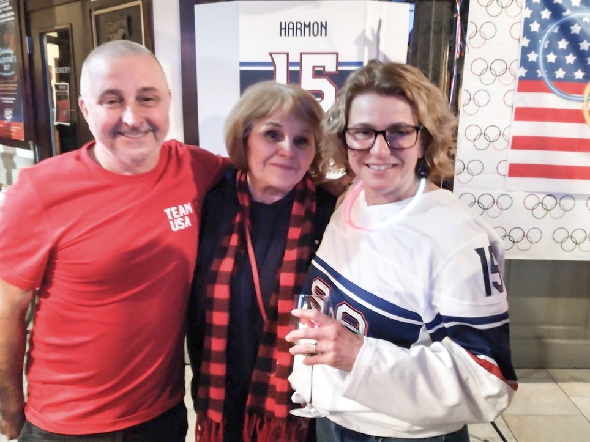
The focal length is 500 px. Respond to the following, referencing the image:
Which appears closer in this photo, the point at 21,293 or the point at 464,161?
the point at 21,293

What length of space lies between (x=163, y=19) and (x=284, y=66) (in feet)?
2.91

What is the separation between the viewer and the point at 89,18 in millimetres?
3379

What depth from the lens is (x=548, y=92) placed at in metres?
2.52

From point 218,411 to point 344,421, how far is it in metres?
0.35

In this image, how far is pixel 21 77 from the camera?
4.33m

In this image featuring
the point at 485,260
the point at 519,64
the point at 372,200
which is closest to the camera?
the point at 485,260

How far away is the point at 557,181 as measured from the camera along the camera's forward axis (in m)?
2.58

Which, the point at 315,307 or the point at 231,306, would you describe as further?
the point at 231,306

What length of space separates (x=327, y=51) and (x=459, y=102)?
714mm

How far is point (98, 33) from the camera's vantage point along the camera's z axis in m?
3.36

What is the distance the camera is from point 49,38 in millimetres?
4115

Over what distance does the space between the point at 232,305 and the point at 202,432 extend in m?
0.36

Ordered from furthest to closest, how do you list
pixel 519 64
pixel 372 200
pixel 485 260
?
pixel 519 64 → pixel 372 200 → pixel 485 260

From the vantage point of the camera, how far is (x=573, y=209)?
8.55 feet

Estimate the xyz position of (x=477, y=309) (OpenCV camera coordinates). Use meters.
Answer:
(0.35, 0.17, 0.98)

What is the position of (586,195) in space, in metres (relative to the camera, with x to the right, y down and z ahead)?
(1.47, -0.13, 2.60)

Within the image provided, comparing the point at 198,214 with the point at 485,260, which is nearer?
the point at 485,260

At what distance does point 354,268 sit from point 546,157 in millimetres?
1892

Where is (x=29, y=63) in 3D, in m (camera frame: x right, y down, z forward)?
(-2.34, -1.39, 4.33)

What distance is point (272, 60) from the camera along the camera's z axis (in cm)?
259

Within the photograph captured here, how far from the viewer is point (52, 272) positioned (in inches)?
46.1

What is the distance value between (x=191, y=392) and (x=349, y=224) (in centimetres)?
67
